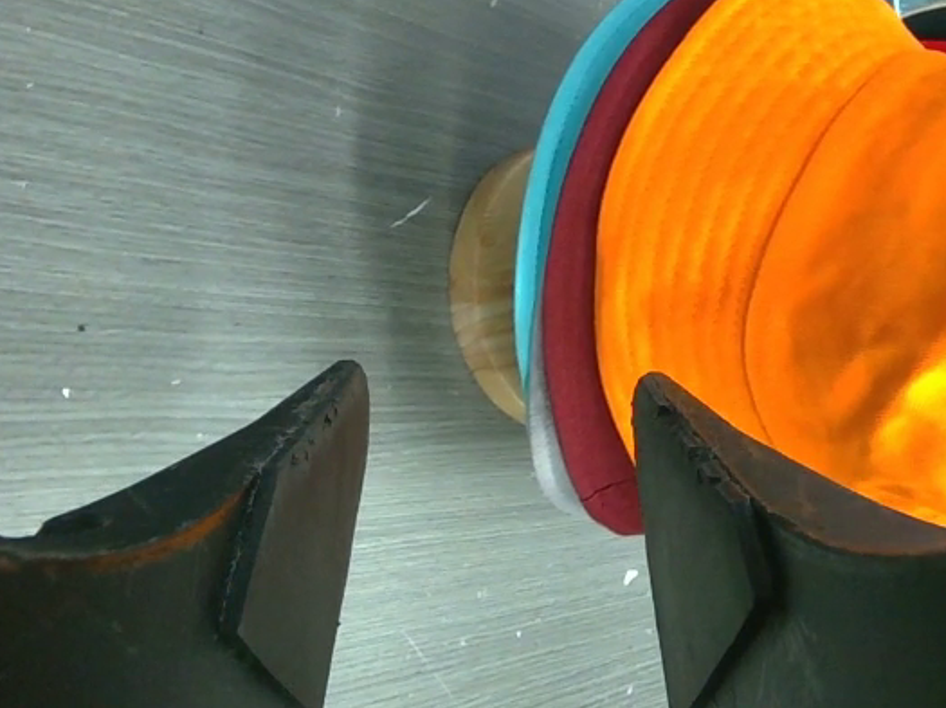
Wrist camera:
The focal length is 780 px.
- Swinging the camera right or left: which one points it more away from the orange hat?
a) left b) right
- a) left
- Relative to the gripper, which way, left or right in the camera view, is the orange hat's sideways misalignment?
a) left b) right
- b) right
